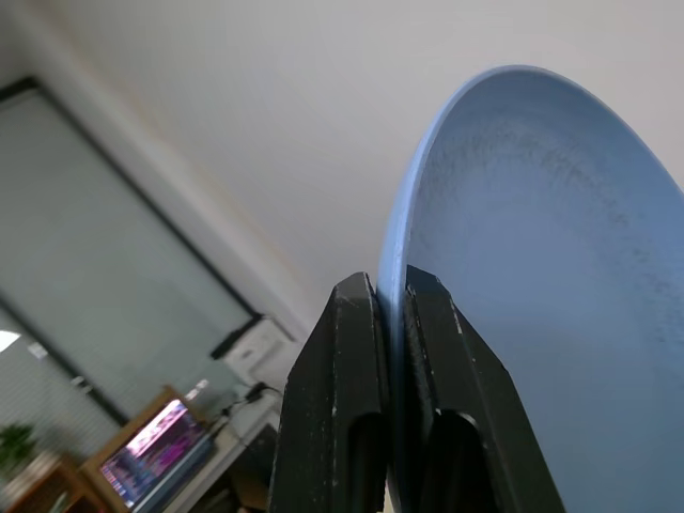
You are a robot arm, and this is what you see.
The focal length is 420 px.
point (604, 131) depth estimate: 0.172 meters.
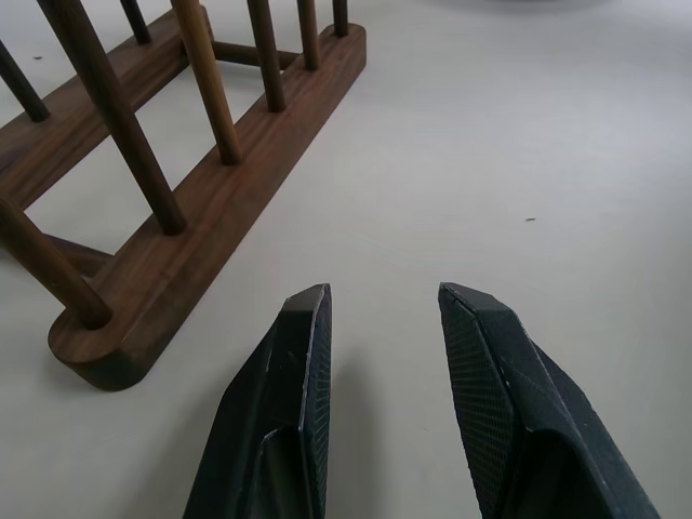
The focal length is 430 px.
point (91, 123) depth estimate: 0.198 meters.
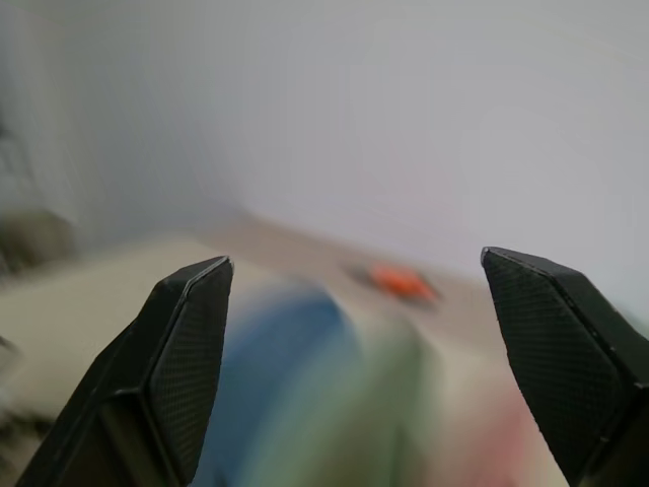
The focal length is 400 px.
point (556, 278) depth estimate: 0.072 meters.
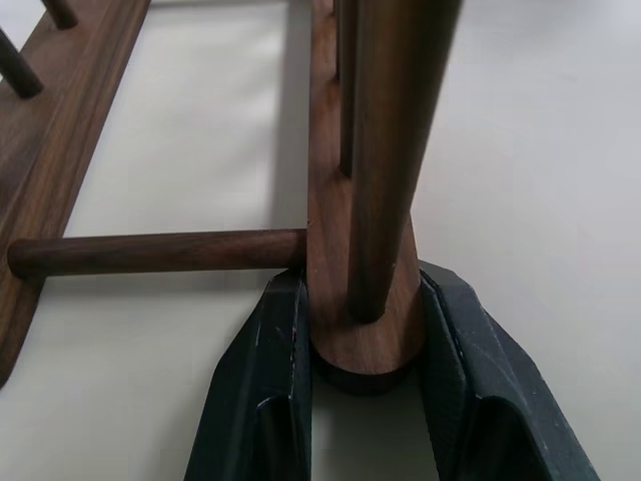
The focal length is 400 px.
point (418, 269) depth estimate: 0.085 meters.
